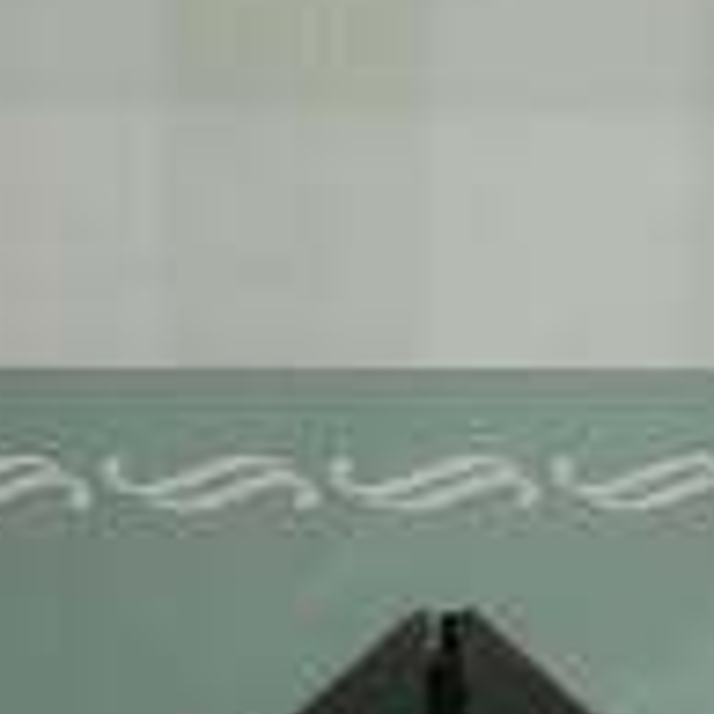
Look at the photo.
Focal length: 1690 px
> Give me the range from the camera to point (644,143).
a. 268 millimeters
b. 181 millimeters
a.
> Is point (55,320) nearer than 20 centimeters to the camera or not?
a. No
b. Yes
a.
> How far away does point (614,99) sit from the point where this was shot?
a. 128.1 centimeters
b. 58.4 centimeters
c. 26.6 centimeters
c.
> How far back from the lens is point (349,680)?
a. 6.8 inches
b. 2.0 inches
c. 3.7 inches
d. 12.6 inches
a.
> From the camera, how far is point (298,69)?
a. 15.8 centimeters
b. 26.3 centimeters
b.
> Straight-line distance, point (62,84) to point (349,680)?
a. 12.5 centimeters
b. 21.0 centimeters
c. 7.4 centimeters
a.
